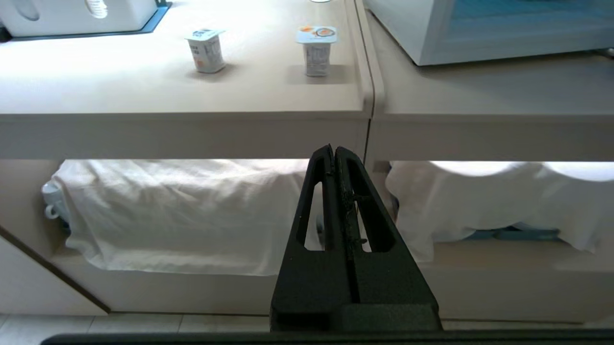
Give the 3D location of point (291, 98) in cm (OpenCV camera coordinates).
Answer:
(-2.5, -11.5, 47.7)

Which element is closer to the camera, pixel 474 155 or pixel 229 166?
pixel 474 155

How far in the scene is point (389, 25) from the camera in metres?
0.601

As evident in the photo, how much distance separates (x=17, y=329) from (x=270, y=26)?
1.331m

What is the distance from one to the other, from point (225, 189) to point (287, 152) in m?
0.328

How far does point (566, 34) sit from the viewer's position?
0.509m

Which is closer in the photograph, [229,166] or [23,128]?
[23,128]

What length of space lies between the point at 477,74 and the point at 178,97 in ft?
1.578

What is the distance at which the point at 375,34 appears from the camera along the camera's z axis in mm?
626

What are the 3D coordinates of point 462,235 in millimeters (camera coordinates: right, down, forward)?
(404, 159, 818)

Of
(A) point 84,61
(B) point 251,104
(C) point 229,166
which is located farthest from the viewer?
(C) point 229,166

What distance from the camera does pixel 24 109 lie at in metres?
0.476

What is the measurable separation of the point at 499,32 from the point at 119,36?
72.9cm

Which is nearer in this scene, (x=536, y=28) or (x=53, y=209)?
(x=536, y=28)

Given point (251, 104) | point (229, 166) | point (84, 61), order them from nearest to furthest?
point (251, 104) < point (84, 61) < point (229, 166)

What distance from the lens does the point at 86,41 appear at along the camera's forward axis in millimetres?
652

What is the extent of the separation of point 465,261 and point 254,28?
0.773 metres

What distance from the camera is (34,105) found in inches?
19.07

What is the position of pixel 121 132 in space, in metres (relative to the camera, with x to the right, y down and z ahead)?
(-0.290, -0.066, 0.488)

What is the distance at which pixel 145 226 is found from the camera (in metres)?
0.842

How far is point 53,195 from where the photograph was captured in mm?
803

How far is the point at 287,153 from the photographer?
511mm

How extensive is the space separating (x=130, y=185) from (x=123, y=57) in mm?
349
